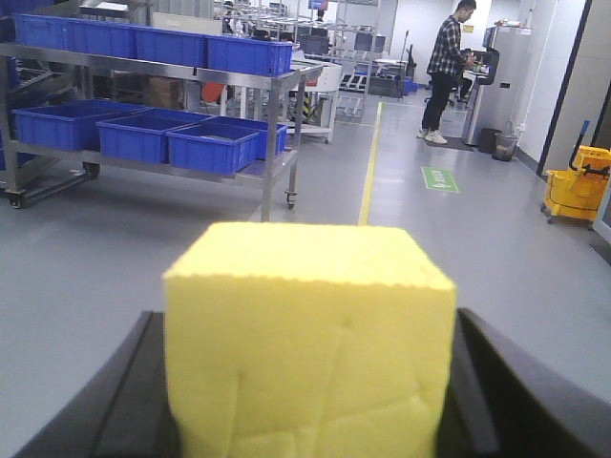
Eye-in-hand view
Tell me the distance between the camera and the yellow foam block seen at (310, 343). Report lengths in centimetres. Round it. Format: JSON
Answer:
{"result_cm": 8}
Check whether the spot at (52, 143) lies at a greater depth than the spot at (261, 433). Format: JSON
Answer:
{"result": true}
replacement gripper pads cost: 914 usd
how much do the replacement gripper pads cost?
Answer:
they cost 914 usd.
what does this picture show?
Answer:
it shows a pale yellow block-like object up close in a workshop-like room with blue bins on a rack and a person standing in the background.
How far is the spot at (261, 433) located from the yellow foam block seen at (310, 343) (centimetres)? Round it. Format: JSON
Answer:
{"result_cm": 2}
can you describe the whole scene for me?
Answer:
a pale yellow blocky object fills the front of the view, with a shiny grey floor stretching out behind it. on the left there's a metal rack holding blue bins, and further back a person in a checked shirt stands looking down near some equipment. a yellow wheeled item sits on the floor at the right.
